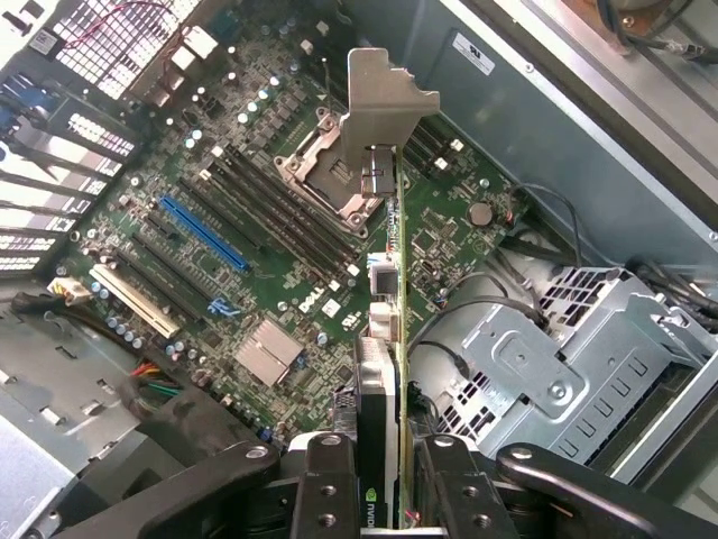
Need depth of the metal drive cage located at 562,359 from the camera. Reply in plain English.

Judging by eye, the metal drive cage located at 562,359 is 0.312 m from the camera.

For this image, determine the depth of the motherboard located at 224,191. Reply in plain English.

The estimated depth of the motherboard located at 224,191 from the camera is 0.352 m.

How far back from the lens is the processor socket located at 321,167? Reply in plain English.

From where the picture was taken, the processor socket located at 321,167 is about 0.376 m away.

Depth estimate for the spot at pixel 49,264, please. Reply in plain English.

Judging by eye, the spot at pixel 49,264 is 0.375 m from the camera.

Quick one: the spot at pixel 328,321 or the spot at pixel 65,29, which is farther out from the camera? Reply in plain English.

Between the spot at pixel 328,321 and the spot at pixel 65,29, the one that lies farther from the camera is the spot at pixel 328,321.

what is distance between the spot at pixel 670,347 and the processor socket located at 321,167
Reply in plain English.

The segment joining the spot at pixel 670,347 and the processor socket located at 321,167 has a length of 0.291 m.

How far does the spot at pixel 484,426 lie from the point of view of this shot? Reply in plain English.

From the lens, the spot at pixel 484,426 is about 0.320 m away.

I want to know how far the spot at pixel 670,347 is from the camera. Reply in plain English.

The camera is separated from the spot at pixel 670,347 by 0.294 m.

